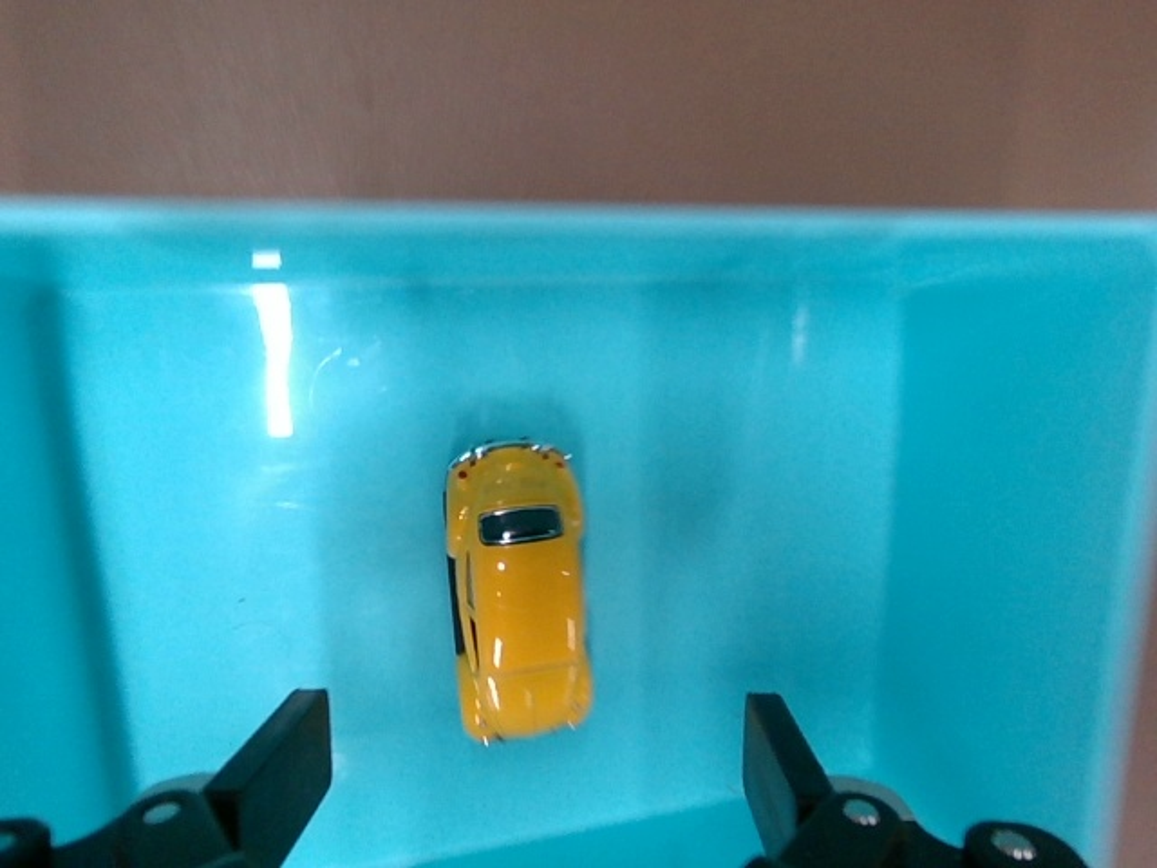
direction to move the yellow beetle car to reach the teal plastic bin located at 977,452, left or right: right
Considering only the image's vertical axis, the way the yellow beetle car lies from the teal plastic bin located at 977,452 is down.
